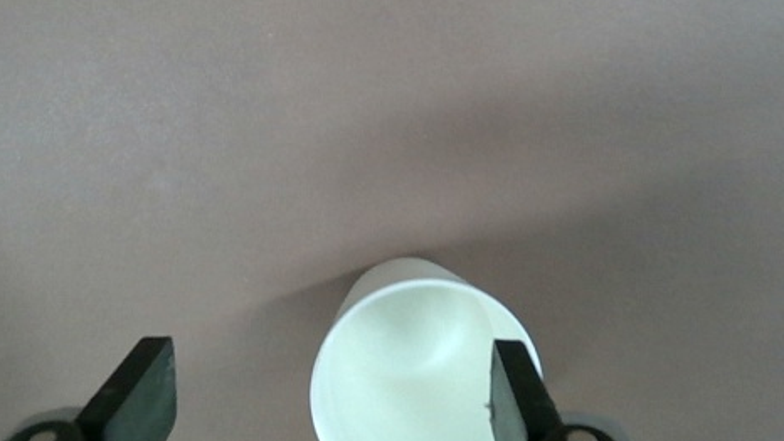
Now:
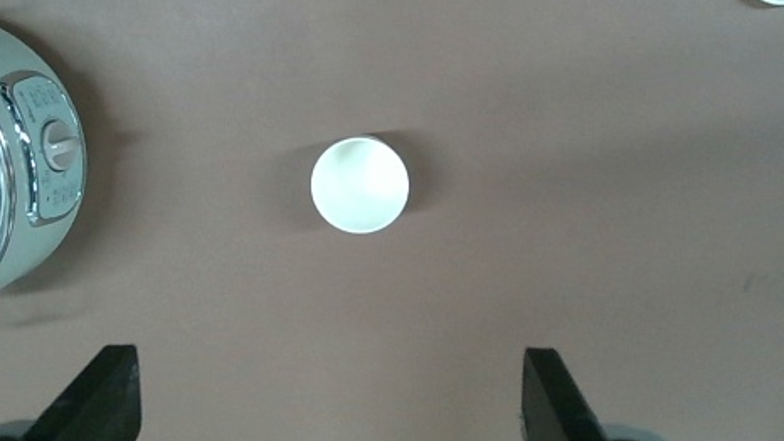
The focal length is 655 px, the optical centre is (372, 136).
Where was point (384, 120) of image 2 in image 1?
[438, 223]
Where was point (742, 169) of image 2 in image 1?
out of view
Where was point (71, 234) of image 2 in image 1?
out of view
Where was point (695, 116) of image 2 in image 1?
out of view
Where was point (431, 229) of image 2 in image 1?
hidden
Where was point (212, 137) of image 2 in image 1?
[94, 301]
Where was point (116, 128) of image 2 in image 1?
out of view
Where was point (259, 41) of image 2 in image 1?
[171, 95]
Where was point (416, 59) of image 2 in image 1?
[486, 95]
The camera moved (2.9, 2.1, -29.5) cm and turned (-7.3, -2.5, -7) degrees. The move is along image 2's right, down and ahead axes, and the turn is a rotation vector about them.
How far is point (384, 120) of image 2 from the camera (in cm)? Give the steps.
Same point in image 1: (438, 223)
Lens distortion: small
With the camera's turn undone = (438, 223) rotated by (7.3, 2.5, 7) degrees = (460, 149)
Shift in x = 460 - 384 = 76 px
Pixels from centre = 460 - 372 = 88 px
Depth = (focal length * move right - pixels from centre * move ahead) / shift = (655 * 2.9 - 88 * (-29.5)) / 76 = (1899.5 - (-2596)) / 76 = 4495.5 / 76 = 59.2 cm
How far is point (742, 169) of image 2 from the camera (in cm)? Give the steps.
Same point in image 1: out of view, so can't triangulate
Estimated depth ≈ 59.2 cm
